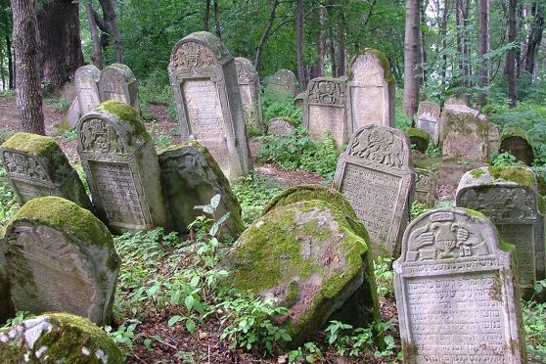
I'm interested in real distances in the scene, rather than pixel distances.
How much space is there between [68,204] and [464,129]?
898cm

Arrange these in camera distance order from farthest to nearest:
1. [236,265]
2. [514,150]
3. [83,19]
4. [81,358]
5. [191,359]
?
1. [83,19]
2. [514,150]
3. [236,265]
4. [191,359]
5. [81,358]

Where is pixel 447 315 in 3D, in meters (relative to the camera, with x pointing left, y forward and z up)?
(-1.25, 4.13, -0.95)

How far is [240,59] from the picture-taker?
14.3 metres

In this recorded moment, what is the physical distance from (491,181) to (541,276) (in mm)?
1229

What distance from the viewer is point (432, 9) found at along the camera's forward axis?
4046cm

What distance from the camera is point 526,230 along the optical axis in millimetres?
6023

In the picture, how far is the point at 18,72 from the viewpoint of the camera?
8734 mm

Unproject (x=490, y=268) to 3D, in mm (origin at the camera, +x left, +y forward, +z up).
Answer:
(-1487, 3959, -591)

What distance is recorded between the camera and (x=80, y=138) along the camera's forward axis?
6692 millimetres

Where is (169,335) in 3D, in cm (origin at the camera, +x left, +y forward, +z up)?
(75, 421, -112)

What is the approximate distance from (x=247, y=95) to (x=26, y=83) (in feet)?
20.3

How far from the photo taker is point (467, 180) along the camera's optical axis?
19.7ft

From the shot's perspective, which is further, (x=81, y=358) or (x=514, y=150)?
(x=514, y=150)

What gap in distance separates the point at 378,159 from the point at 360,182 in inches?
15.0

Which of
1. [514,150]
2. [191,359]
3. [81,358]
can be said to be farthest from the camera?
[514,150]

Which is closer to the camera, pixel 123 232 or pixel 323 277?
pixel 323 277

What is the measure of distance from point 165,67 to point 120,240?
1606cm

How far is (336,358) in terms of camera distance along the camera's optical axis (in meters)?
4.09

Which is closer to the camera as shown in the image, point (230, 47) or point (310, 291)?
point (310, 291)

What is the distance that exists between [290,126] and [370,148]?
6.45m

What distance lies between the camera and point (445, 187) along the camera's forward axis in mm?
10580

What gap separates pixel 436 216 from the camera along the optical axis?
13.3ft
